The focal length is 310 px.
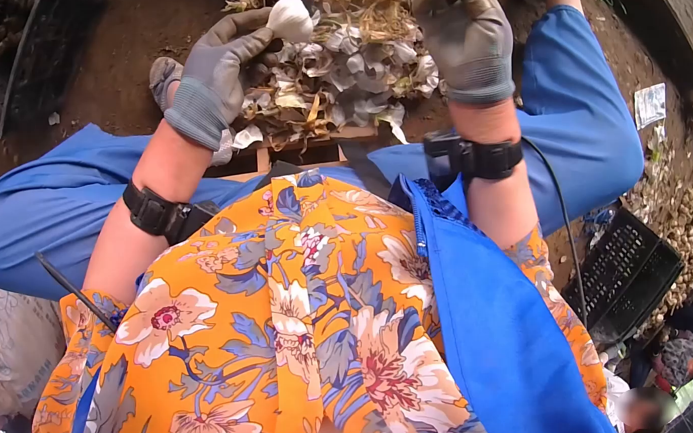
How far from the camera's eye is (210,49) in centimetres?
23.3

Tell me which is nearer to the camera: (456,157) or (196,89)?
(196,89)

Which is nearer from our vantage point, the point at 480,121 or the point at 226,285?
the point at 226,285

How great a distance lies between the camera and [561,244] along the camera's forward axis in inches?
32.40

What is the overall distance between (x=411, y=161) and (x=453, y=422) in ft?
0.99

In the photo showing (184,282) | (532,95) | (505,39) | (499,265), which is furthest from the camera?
(532,95)

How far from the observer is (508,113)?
259 mm

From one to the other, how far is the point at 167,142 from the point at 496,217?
12.54 inches

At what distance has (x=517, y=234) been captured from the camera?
281mm

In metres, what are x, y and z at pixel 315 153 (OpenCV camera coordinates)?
(-0.057, -0.117, 0.568)

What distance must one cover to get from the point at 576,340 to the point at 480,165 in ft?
0.61

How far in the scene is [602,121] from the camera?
0.951 feet

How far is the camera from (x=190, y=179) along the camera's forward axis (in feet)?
0.89

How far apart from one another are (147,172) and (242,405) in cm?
21.6

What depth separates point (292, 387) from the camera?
0.13 meters

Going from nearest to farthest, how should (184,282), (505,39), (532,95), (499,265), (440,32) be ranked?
(184,282) < (499,265) < (505,39) < (440,32) < (532,95)

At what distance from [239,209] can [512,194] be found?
25.1 cm

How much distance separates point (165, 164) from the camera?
240 millimetres

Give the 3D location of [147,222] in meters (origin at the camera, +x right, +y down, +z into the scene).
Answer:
(-0.182, 0.007, 0.243)

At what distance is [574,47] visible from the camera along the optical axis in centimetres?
34.9

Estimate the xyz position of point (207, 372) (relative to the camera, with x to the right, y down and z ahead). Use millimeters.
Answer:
(-69, 77, 129)

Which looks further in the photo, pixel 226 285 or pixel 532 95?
pixel 532 95

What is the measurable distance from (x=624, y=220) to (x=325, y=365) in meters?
1.14
